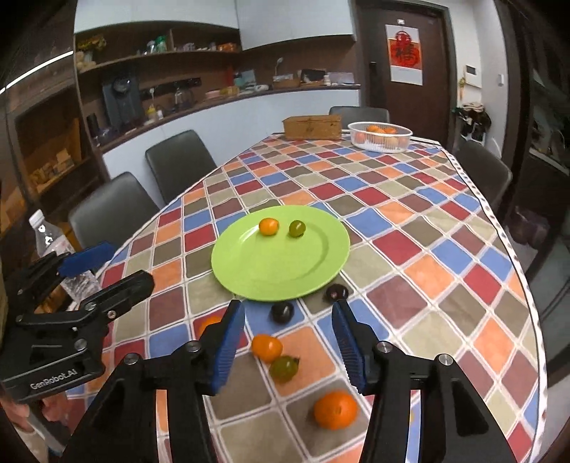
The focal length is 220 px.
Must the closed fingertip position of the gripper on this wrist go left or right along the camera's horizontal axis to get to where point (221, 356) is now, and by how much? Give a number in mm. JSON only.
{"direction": "left", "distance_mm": 27}

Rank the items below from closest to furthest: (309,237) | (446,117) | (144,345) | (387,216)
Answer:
(144,345) < (309,237) < (387,216) < (446,117)

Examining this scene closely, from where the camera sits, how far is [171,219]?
493 mm

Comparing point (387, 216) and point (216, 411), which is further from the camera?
point (387, 216)

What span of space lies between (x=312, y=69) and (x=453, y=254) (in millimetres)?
2100

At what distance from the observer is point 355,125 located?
2.528ft

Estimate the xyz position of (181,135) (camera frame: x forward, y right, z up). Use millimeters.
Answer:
(985, -581, 599)

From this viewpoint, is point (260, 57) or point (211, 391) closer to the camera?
point (211, 391)

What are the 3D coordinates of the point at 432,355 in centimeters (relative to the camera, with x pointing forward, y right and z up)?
(18.7, 16.3, -12.5)

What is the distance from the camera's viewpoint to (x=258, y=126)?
1.724m

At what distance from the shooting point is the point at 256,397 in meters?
0.186

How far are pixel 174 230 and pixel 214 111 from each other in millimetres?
1176

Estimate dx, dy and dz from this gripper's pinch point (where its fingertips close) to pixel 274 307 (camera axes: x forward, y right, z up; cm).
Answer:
(12.3, -1.8, -3.7)

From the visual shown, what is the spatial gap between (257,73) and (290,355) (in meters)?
2.438

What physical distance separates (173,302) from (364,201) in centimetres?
40.5

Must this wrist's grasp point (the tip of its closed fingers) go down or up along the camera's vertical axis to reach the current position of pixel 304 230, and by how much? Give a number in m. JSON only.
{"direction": "up", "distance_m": 0.060}

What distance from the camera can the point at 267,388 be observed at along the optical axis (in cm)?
19.3

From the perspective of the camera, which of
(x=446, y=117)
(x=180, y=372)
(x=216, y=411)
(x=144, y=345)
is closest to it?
(x=180, y=372)

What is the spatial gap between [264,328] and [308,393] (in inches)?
3.75

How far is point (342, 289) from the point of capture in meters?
0.256

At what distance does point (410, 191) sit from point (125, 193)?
994 millimetres

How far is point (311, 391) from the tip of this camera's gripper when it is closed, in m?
0.127

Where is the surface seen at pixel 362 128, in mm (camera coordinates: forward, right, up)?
(799, 314, 497)

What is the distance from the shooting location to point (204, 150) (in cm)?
109.9

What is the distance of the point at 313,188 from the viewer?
50.6 centimetres

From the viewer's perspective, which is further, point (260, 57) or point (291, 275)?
point (260, 57)

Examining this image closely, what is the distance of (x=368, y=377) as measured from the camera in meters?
0.064
